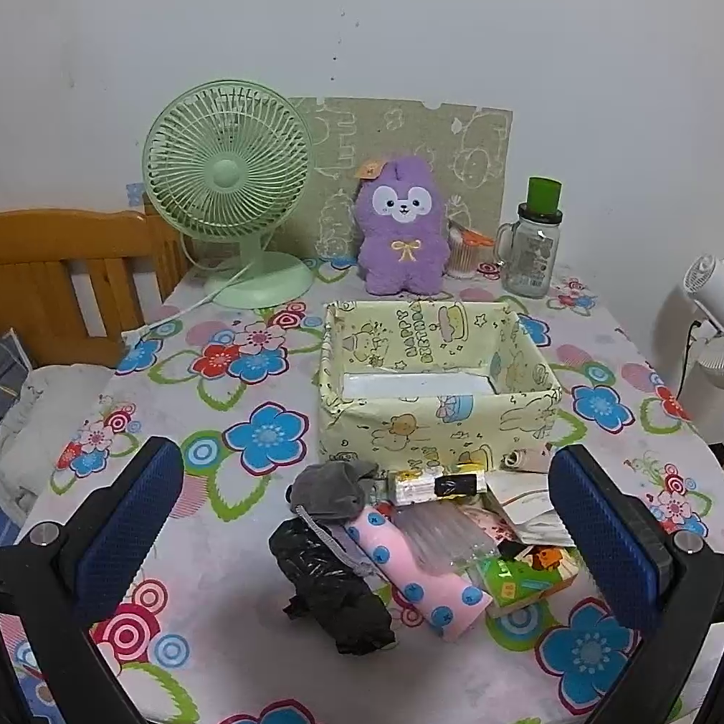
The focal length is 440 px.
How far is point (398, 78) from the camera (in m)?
0.64
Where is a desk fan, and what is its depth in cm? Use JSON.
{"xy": [229, 148], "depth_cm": 47.8}
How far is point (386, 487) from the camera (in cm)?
36.8
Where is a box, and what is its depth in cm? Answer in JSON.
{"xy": [412, 433], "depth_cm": 33.4}
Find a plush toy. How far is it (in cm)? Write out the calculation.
Pixel: (400, 213)
Edges: (362, 230), (445, 223)
Size in the image = sqrt((445 - 362)^2 + (230 - 223)^2) = 83 px
True size: about 13.0 cm
Distance = focal length * true size / size in the image = 440 * 13.0 / 83 = 68.9 cm
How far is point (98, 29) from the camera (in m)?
0.55
